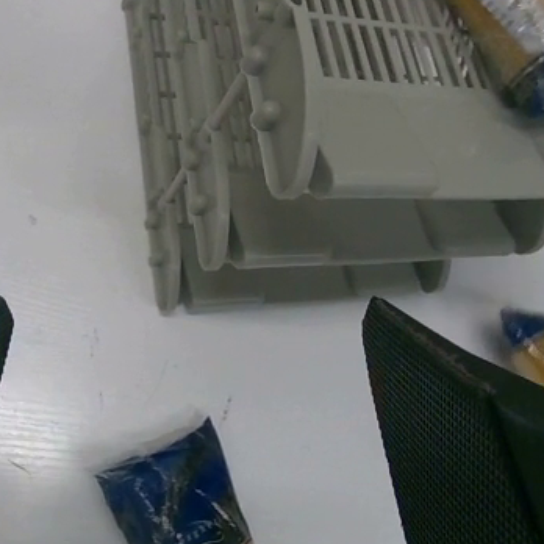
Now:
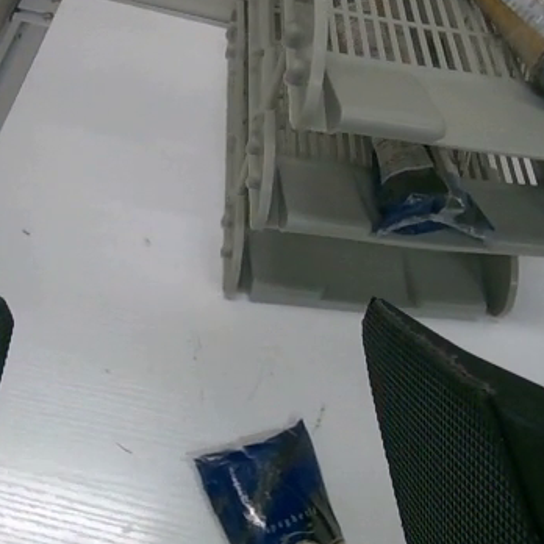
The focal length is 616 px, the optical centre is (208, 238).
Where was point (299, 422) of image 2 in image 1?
[206, 421]
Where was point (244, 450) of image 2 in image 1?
[150, 461]
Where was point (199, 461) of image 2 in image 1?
[101, 478]
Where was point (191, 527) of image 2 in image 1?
[94, 542]
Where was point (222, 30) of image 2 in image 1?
out of view
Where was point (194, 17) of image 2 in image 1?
out of view
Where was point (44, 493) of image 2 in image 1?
out of view
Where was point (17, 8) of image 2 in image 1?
out of view
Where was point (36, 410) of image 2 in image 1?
out of view
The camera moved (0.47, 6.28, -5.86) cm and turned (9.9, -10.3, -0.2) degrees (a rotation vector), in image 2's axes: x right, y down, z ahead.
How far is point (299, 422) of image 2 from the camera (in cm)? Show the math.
Match in image 1: (206, 421)
Lens distortion: small
Without the rotation = (206, 421) rotated by (-9.9, 10.3, 0.2) degrees = (321, 549)
Parallax in y = 549 - 422 = 127 px
Pixels from centre = 549 - 238 = 311 px
Depth = (focal length * move down - pixels from centre * move ahead) / parallax = (616 * 6.28 - 311 * (-5.86)) / 127 = (3868.48 - (-1822.46)) / 127 = 5690.94 / 127 = 44.8 cm
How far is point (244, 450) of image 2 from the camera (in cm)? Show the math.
Match in image 1: (150, 461)
Lens distortion: small
Without the rotation = (150, 461) rotated by (-9.9, 10.3, 0.2) degrees = (260, 591)
Parallax in y = 591 - 450 = 141 px
Pixels from centre = 591 - 238 = 353 px
Depth = (focal length * move down - pixels from centre * move ahead) / parallax = (616 * 6.28 - 353 * (-5.86)) / 141 = (3868.48 - (-2068.58)) / 141 = 5937.06 / 141 = 42.1 cm
